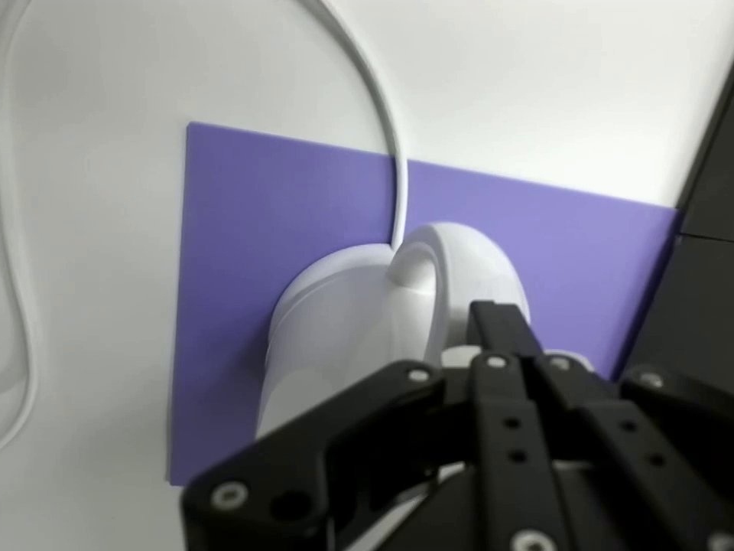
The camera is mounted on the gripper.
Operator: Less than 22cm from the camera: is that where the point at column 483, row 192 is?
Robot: No
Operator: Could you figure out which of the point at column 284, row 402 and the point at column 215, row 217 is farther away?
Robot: the point at column 215, row 217
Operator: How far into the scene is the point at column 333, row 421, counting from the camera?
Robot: That's 10cm.
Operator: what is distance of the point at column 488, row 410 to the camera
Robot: It's 10cm away.
